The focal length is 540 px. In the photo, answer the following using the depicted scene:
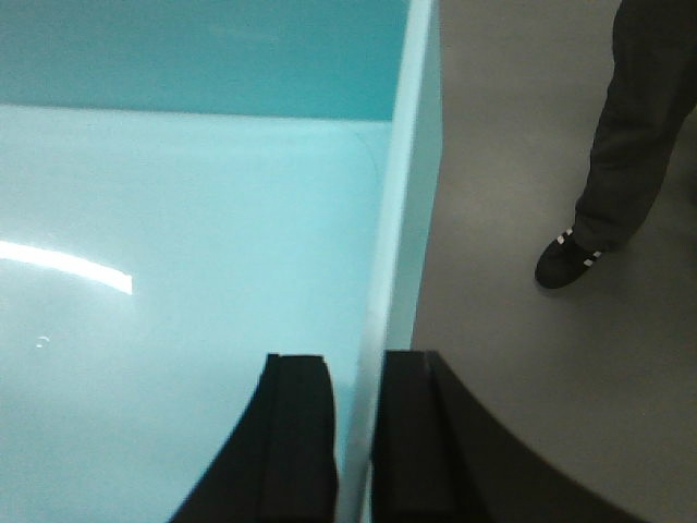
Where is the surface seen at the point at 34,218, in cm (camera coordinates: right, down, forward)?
(-13.6, -1.2, 23.7)

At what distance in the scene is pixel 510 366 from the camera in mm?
1247

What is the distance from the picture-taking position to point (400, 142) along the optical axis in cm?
12.5

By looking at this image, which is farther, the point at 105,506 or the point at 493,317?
the point at 493,317

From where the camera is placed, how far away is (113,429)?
0.694ft

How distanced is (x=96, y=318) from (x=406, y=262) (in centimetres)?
14.4

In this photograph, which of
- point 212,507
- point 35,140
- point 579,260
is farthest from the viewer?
point 579,260

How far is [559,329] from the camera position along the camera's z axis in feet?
4.19

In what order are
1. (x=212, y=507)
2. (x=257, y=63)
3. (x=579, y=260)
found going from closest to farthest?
(x=212, y=507)
(x=257, y=63)
(x=579, y=260)

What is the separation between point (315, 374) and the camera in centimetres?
10.5

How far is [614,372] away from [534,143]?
0.59 metres

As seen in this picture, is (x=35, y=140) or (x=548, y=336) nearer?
(x=35, y=140)

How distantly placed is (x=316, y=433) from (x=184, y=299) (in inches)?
5.59

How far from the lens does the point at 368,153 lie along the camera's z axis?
0.759ft

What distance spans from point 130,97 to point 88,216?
0.181 ft

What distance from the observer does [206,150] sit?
0.757 feet

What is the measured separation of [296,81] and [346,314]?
95 millimetres

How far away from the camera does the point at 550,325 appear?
128.5 centimetres

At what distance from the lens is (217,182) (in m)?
0.23

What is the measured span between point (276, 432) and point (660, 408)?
135.5cm

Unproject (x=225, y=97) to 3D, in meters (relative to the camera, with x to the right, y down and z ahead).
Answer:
(-0.050, -0.061, 0.223)

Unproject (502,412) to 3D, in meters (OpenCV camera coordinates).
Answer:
(0.345, 0.370, 1.205)

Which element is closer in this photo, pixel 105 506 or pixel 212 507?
pixel 212 507
